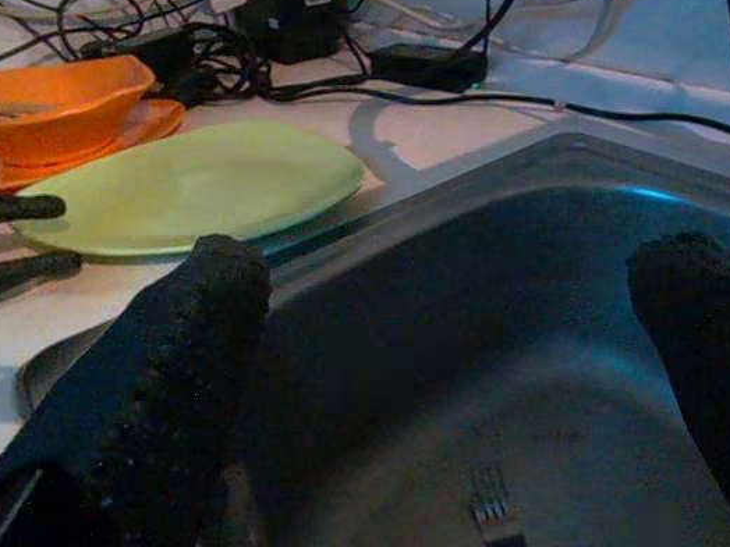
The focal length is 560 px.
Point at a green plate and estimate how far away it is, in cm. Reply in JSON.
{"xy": [244, 181], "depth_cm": 42.8}
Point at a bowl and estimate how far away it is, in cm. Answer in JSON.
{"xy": [59, 137], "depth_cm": 45.7}
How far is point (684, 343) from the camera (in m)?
0.086
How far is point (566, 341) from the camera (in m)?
0.454
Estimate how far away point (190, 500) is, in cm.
6.4
